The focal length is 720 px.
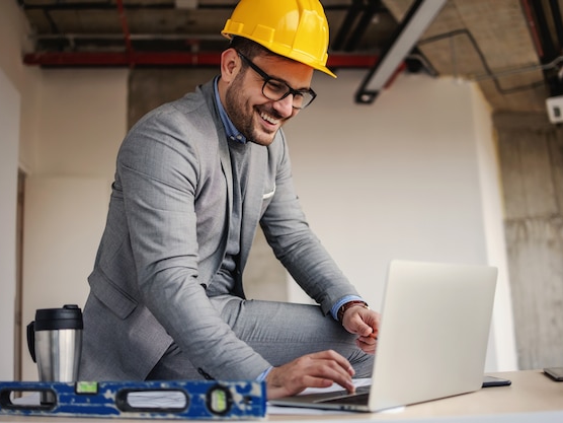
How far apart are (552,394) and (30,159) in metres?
5.04

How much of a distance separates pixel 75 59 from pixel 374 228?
2.71m

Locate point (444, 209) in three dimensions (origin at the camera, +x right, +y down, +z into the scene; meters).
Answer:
(1.33, -0.02, 5.83)

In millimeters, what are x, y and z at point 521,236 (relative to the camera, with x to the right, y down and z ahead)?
(2073, 218, 6145)

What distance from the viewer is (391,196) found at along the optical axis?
5.84 m

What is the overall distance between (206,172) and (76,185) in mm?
4124

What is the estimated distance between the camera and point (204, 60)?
5.75 meters

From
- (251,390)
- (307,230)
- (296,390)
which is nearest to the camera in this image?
(251,390)

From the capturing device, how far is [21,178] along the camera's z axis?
214 inches

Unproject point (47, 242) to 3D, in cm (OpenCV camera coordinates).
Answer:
(-173, 23, 531)

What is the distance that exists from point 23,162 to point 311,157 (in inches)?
86.7

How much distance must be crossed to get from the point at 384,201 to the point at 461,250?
730 mm

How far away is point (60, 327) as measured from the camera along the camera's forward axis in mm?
1292

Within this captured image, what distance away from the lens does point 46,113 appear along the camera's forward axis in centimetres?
576

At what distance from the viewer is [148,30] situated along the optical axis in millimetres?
5828

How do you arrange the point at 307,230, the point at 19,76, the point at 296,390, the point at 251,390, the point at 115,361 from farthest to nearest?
1. the point at 19,76
2. the point at 307,230
3. the point at 115,361
4. the point at 296,390
5. the point at 251,390

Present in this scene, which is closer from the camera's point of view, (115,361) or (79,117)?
(115,361)

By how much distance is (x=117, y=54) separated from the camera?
18.8ft

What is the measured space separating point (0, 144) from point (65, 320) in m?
2.35

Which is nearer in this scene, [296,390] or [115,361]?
[296,390]

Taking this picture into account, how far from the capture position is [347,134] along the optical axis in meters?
5.93

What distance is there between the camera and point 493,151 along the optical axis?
249 inches

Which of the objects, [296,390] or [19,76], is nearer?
[296,390]
